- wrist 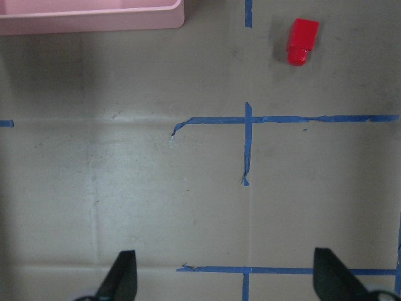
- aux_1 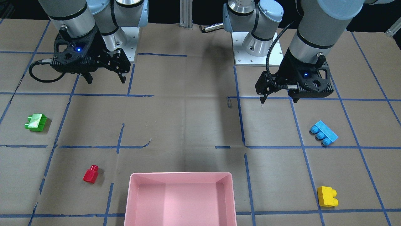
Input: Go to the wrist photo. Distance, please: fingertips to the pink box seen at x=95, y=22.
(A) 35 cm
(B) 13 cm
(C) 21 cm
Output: A
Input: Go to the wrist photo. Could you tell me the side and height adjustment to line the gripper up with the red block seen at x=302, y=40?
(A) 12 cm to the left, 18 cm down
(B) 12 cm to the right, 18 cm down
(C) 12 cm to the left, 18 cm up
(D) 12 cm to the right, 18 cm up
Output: D
